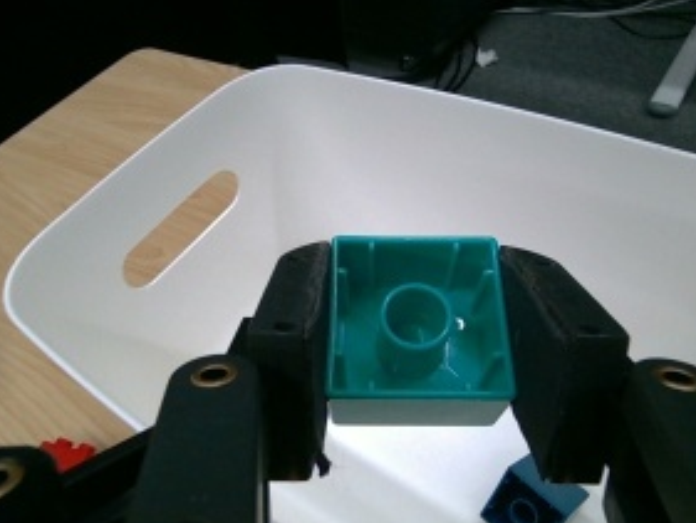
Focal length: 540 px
> Would you say the dark blue block @ (x=533, y=506) lies more than 10 centimetres from where the camera is?
Yes.
> Would you say the point at (x=645, y=30) lies more than 400 centimetres from where the camera is?
No.
> Would you say the point at (x=291, y=330) lies more than 10 centimetres from where the camera is?
No.
> Would you say the point at (x=613, y=142) lies more than 40 centimetres from where the camera is?
No.
> Would you say the point at (x=667, y=78) lies more than 300 centimetres from where the camera is?
No.
